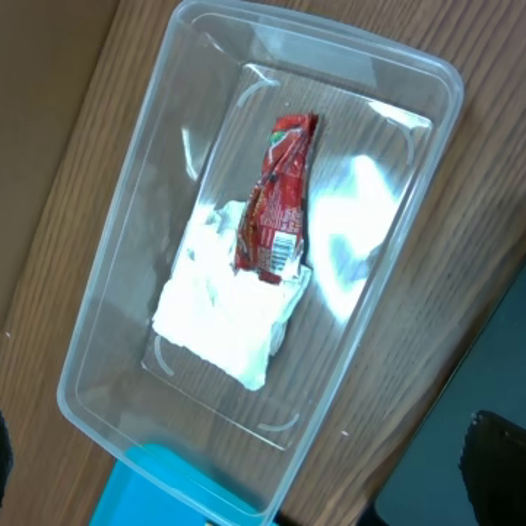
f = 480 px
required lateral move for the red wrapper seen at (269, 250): right
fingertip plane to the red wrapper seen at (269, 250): 25.6 cm
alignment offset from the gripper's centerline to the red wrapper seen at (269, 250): right 2.5 cm, down 7.0 cm
